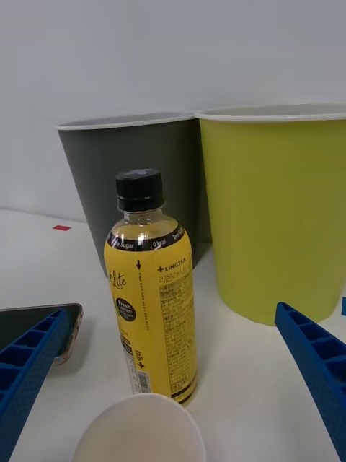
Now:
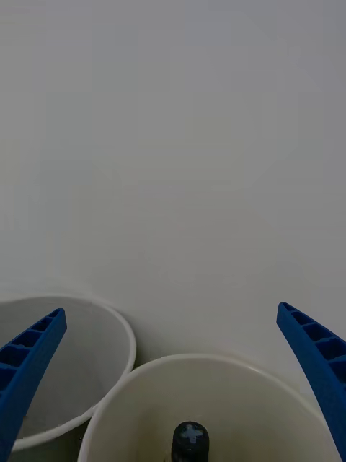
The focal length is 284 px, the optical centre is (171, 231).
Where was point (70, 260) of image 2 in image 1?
[138, 83]
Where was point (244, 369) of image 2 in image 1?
[298, 104]
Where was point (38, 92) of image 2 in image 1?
out of view
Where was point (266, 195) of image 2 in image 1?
out of view
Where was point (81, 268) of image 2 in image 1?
[148, 85]
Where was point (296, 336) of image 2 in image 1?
on the gripper
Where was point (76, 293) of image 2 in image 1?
[147, 113]
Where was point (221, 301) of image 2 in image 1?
[272, 52]
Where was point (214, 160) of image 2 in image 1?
out of view
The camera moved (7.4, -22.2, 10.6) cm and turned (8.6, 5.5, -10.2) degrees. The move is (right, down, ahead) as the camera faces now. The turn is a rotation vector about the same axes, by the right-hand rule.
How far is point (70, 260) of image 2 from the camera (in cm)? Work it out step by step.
Match in image 1: (138, 83)
Lens distortion: small
With the camera's turn undone = (138, 83) rotated by (-8.6, -5.5, 10.2) degrees = (135, 127)
Disparity in y = 127 − 260 = -133 px
Pixels from centre = 127 − 231 = -104 px
Depth = (focal length × move down − pixels from centre × move ahead) / disparity = (284 × (-22.2) − (-104) × 10.6) / (-133) = (-6304.8 − (-1102.4)) / (-133) = -5202.4 / (-133) = 39.1 cm
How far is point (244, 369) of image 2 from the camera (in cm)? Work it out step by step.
Match in image 1: (298, 104)
Lens distortion: small
With the camera's turn undone = (298, 104) rotated by (-8.6, -5.5, 10.2) degrees = (277, 176)
Disparity in y = 176 − 369 = -193 px
Pixels from centre = 176 − 231 = -55 px
Depth = (focal length × move down − pixels from centre × move ahead) / disparity = (284 × (-22.2) − (-55) × 10.6) / (-193) = (-6304.8 − (-583)) / (-193) = -5721.8 / (-193) = 29.6 cm
